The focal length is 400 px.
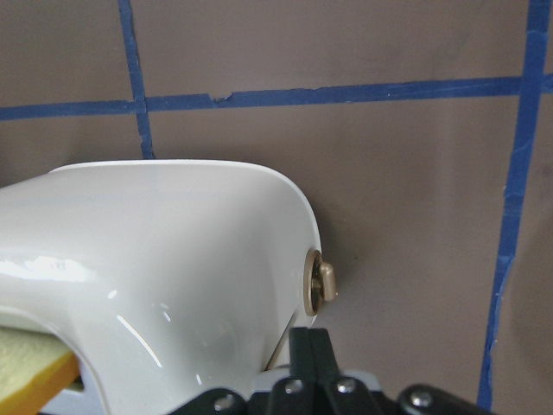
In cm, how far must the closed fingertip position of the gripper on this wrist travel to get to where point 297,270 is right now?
6.7

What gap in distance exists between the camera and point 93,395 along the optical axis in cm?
15.1

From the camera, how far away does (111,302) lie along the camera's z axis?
0.131 m

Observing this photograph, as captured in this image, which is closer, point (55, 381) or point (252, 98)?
point (55, 381)

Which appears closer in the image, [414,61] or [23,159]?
[414,61]

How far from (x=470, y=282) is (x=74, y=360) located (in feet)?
0.739

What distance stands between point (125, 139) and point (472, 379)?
0.302m

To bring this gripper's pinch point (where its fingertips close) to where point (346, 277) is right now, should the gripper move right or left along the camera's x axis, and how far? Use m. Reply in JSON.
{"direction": "right", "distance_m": 0.035}

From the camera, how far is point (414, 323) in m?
0.276

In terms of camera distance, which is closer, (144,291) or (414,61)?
(144,291)

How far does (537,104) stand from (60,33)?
31.2 centimetres

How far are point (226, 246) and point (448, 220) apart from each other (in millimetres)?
149

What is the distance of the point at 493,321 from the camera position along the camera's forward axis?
260 millimetres

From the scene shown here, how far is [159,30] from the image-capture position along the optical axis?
26.2 cm

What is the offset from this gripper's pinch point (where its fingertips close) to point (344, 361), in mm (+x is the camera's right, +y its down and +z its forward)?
(37, 59, 144)

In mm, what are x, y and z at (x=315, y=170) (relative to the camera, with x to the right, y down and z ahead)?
(22, -22, 261)

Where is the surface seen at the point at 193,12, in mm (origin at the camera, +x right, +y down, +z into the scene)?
(-55, -121, 251)

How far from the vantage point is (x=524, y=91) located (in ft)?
0.700

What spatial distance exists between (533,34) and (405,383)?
241 millimetres

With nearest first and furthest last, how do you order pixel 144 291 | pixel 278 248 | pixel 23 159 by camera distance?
pixel 144 291 → pixel 278 248 → pixel 23 159

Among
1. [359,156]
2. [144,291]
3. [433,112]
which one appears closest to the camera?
[144,291]

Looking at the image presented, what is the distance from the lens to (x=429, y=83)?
225mm

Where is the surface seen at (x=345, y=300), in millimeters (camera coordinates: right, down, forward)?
(45, 69, 286)

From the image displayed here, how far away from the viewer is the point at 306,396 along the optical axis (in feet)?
0.355

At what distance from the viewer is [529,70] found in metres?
0.209

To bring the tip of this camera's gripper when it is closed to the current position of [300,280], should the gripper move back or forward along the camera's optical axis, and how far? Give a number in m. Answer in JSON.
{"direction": "forward", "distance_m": 0.064}

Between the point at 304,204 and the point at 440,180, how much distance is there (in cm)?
8.4
